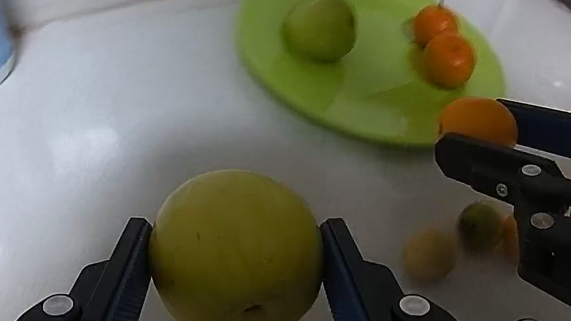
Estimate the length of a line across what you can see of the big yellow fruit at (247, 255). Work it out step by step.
Real size ≈ 4.4 cm
Edge pixels: (149, 255), (321, 255)
Apparent size = 321 - 149 = 172 px
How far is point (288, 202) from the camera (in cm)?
10.5
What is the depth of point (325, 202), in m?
0.23
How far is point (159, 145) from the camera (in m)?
0.25
